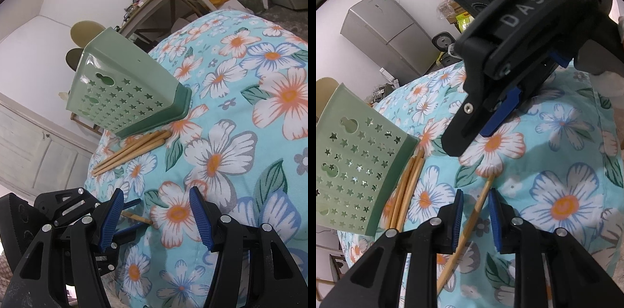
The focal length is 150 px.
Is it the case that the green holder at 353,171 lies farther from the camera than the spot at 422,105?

No.

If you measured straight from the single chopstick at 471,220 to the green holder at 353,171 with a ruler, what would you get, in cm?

15.2 cm.

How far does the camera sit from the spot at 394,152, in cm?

17.8 cm.

